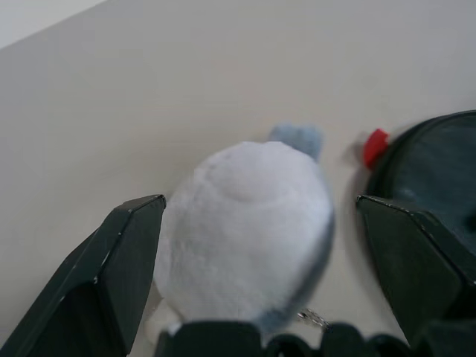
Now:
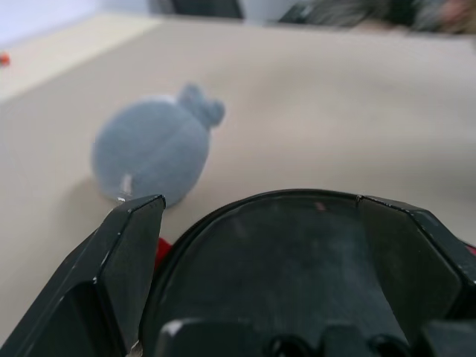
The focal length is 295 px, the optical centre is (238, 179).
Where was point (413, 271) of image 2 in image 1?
on the gripper
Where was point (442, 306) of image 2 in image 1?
on the gripper
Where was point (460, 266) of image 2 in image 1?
on the gripper
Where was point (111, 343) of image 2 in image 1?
on the gripper
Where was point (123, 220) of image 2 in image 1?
on the gripper
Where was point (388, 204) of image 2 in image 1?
on the gripper
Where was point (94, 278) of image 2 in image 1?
on the gripper
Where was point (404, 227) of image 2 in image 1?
on the gripper
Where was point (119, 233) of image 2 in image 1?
on the gripper
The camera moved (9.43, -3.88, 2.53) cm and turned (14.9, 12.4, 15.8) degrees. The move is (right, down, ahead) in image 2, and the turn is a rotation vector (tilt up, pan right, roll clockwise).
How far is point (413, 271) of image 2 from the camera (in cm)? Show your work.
In image 1: it moves with the camera, so can't triangulate
Depth by eye ~ 7.3 cm
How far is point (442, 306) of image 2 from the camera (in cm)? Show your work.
In image 1: it moves with the camera, so can't triangulate
Depth by eye ~ 6.4 cm
